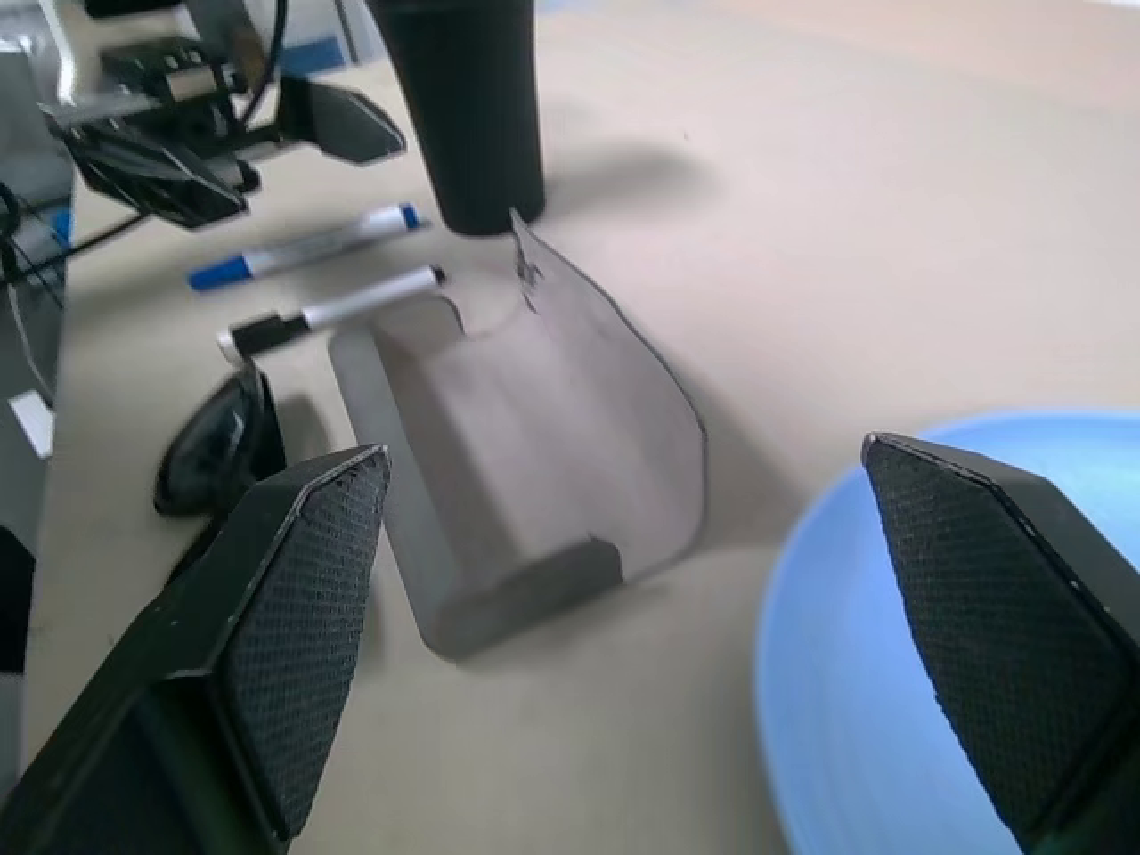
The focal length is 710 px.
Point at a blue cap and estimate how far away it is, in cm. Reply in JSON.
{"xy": [232, 271], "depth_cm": 39.0}
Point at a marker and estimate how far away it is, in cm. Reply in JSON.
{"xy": [394, 221], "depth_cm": 41.3}
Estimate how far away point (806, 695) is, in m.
0.17
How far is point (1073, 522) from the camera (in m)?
0.07
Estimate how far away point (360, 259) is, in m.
0.39
